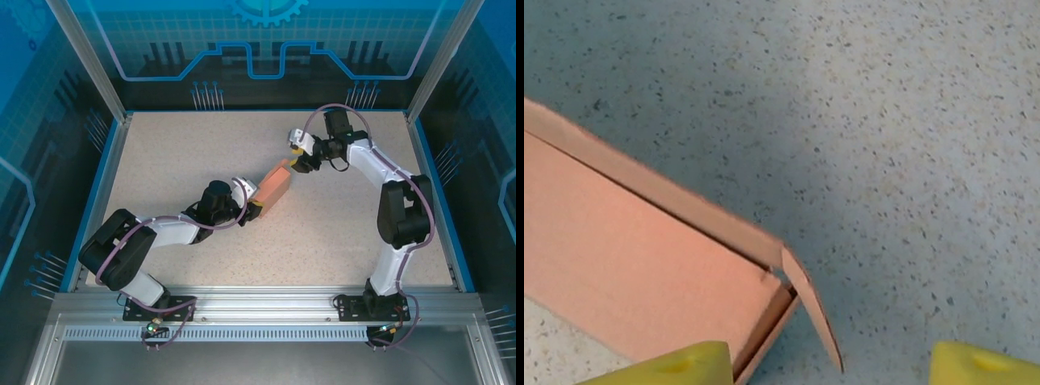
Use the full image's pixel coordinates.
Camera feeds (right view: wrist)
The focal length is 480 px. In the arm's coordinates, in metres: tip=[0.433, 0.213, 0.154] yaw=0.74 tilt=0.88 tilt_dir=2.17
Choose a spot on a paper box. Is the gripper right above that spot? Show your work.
Paper box: at (591, 245)
Where the gripper would land: (780, 383)
Offset right in the image ~ -0.061 m
Offset up in the image ~ 0.034 m
Image right, in the arm's axes = (cos(yaw), sin(yaw)) = (cos(0.74), sin(0.74)) = (0.738, 0.674)
Image up, in the arm's axes = (-sin(yaw), cos(yaw)) = (-0.674, 0.738)
Move = offset right * image right + offset up * image up = -0.061 * (0.738, 0.674) + 0.034 * (-0.674, 0.738) = (-0.068, -0.016) m
Goal = tip + move = (0.433, 0.213) + (-0.068, -0.016) = (0.365, 0.197) m
Distance to move = sqrt((-0.068)**2 + (-0.016)**2) = 0.070 m
Lined up (within 0.02 m)? 0.070 >= 0.02, so no
